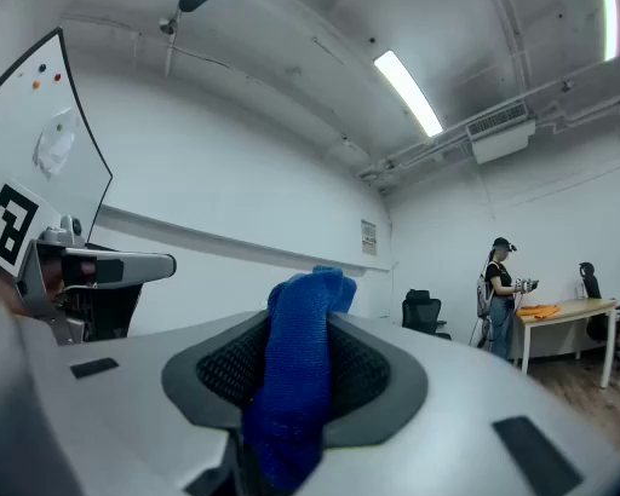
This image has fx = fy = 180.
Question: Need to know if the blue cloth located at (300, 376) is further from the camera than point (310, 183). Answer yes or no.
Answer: no

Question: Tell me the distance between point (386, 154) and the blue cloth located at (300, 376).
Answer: approximately 10.9 ft

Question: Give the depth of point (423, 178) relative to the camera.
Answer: approximately 9.5 ft

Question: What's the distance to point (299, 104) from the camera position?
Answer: approximately 5.5 ft

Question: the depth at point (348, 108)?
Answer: approximately 6.4 ft

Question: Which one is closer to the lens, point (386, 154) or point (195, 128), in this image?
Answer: point (195, 128)

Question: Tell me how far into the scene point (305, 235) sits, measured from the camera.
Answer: approximately 6.8 ft

